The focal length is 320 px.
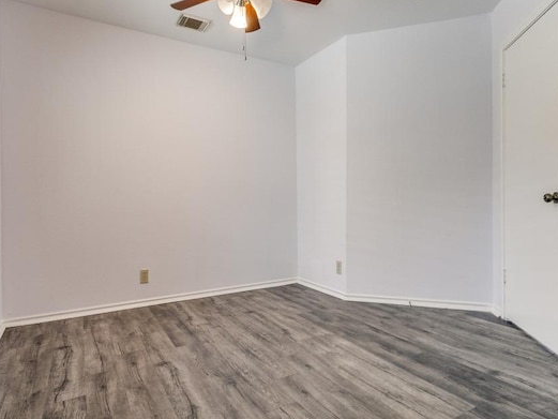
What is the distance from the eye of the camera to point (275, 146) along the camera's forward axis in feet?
12.6

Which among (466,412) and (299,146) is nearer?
(466,412)

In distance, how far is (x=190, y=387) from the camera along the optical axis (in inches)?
67.1

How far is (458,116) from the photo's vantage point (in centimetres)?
303

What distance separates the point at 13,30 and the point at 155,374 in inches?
112

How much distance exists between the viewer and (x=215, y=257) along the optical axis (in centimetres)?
340

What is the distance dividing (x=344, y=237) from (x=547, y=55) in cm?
202

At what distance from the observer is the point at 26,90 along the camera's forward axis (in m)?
2.47

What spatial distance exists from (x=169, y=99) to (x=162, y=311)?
2.04 metres

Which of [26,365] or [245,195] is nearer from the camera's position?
[26,365]

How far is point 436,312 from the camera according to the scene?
2977 mm

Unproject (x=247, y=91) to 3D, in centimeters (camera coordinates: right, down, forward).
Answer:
(-36, -134, 360)

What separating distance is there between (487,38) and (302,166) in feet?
6.80

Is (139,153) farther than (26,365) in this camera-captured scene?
Yes

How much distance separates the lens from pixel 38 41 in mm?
2500

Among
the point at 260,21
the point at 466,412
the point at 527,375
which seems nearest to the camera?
the point at 466,412

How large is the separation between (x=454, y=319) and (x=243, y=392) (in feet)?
6.51

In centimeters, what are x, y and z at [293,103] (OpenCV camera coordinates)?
(17, -131, 396)

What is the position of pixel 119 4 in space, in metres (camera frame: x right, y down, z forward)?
(-1.31, -1.68, 2.51)

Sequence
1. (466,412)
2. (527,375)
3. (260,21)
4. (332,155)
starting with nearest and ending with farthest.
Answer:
(466,412) → (527,375) → (260,21) → (332,155)

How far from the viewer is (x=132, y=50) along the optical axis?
9.50 feet

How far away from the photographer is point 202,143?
10.9ft

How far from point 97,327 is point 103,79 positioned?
2139 mm
